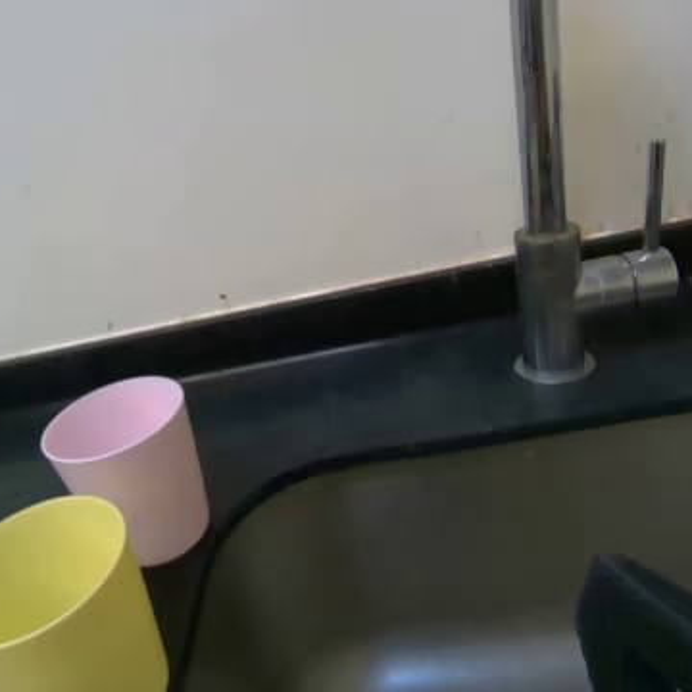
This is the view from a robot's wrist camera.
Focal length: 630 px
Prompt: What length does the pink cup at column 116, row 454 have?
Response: 9.9 centimeters

